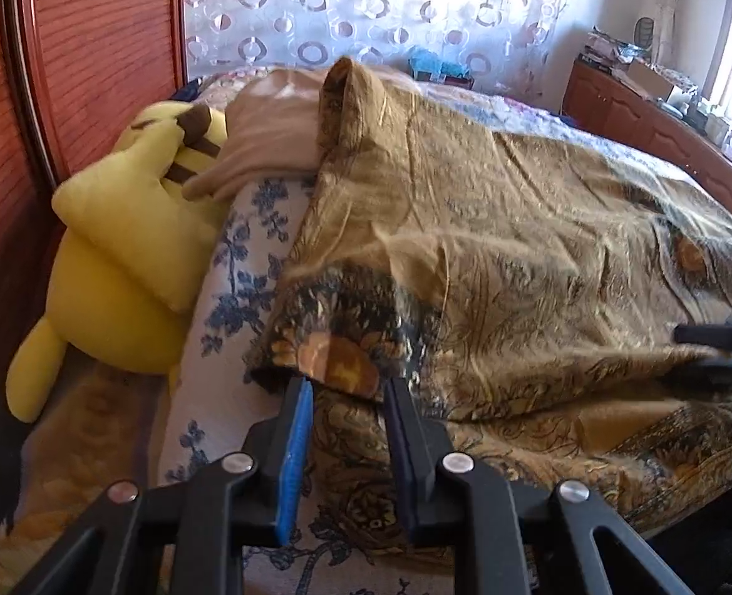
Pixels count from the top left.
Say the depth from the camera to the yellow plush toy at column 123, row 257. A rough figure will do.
0.29 m.
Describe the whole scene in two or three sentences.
A golden-brown patterned cloth lies loosely folded across a bed with a white and blue floral sheet, and a large yellow plush toy leans beside it on the left. Dark gripper jaws reach in from the bottom, and another dark piece shows at the right edge. Behind the bed are a pale curtain with a circle pattern and a reddish-brown wooden cabinet with clutter on top.
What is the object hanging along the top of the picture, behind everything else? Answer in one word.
Curtain
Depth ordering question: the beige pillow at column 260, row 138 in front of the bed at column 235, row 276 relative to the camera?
No.
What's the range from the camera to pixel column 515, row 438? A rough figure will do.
0.14 m.
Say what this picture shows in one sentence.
A robot gripper is held in front of a bed covered with a rumpled golden-brown patterned cloth, with a yellow plush toy beside it.
